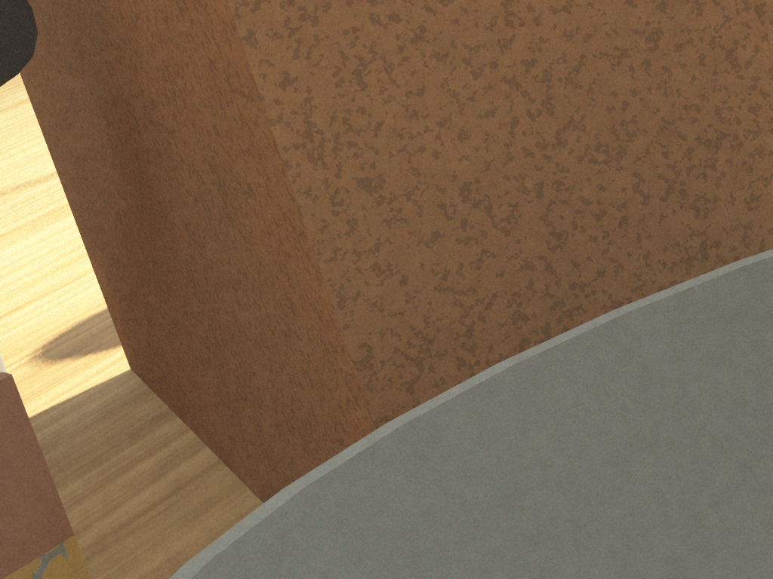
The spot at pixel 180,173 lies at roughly 0.361 metres from the camera.
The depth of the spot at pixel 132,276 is 0.490 metres.
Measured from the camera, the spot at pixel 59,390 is 0.583 metres away.
